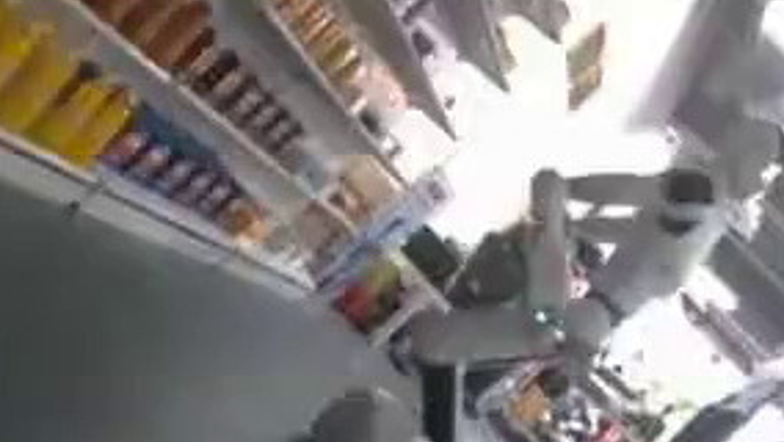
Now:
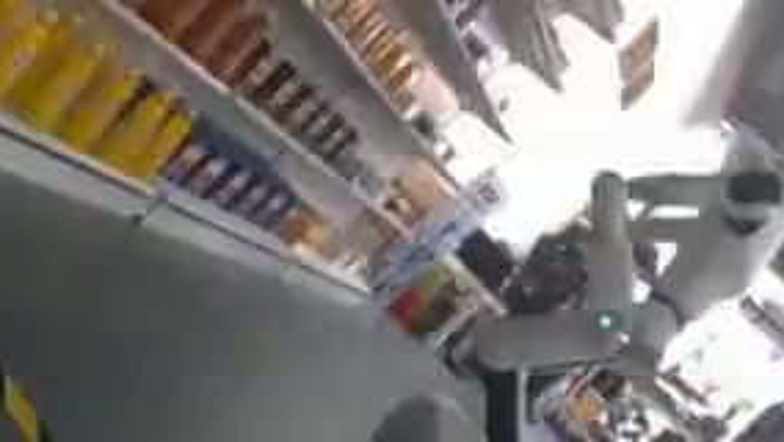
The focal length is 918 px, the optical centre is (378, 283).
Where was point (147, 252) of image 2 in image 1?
[83, 240]
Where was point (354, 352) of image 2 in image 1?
[296, 345]
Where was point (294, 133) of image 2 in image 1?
[237, 124]
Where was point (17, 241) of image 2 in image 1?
out of view
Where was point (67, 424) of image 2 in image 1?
out of view
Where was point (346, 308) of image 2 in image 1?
[289, 301]
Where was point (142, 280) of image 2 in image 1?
[76, 267]
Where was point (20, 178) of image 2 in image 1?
out of view
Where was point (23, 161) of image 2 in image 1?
out of view
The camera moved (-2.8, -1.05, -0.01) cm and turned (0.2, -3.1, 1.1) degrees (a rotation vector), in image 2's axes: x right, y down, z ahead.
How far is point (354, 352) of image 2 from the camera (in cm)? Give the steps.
Match in image 1: (296, 345)
Lens distortion: small
Corrected for the turn = (296, 345) rotated by (-0.2, 3.1, -1.1) degrees = (347, 349)
Shift in x = 347 - 354 = -7 px, too small to triangulate
Estimated depth ≈ 370.4 cm
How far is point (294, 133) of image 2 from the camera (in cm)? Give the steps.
Match in image 1: (237, 124)
Lens distortion: small
Corrected for the turn = (237, 124) rotated by (-0.2, 3.1, -1.1) degrees = (285, 131)
Shift in x = 285 - 294 = -9 px, too small to triangulate
Estimated depth ≈ 292.7 cm
